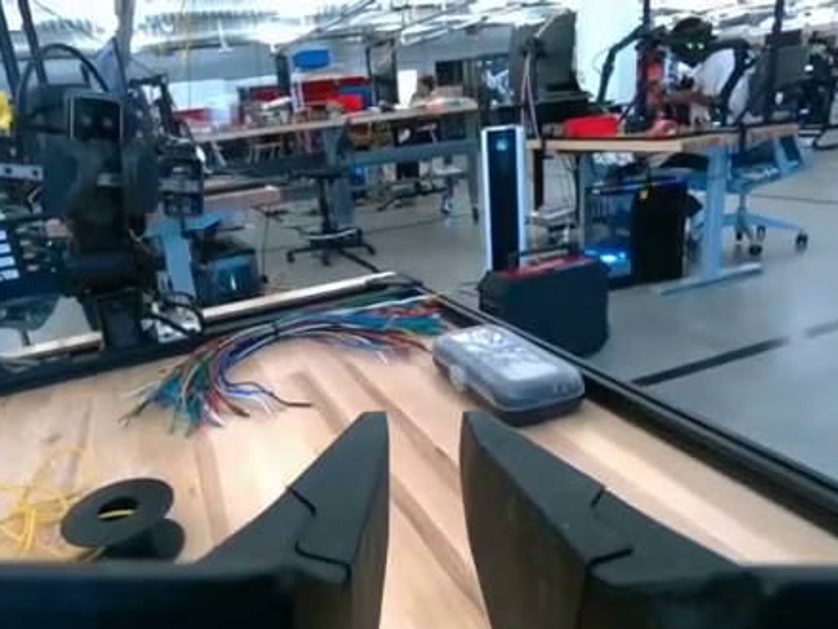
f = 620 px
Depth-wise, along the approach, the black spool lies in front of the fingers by 20 cm.
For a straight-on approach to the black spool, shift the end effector 15 cm left and 18 cm down.
